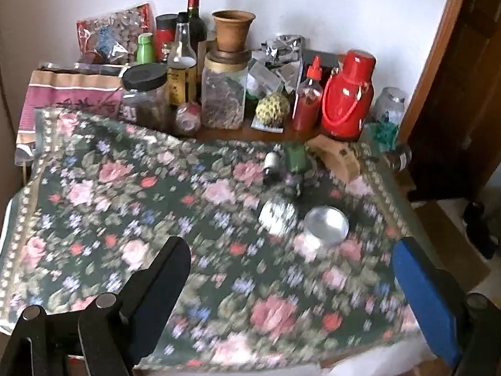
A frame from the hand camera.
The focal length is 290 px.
With image rows numbered from the top starting at zero, is the row number of the crumpled silvery wad larger than that of the red thermos? yes
Does the right half of the photo contain less or more of the dark floral cloth near (109,218) than the left half? less
Should the camera swing right or left to bring the red thermos toward the centre of the view? right
To look directly at the red thermos, should a person sharing the camera's viewpoint turn left or right? right
If you push the dark floral cloth near (109,218) toward the centre of the photo, on which side of it are you, right or left? left
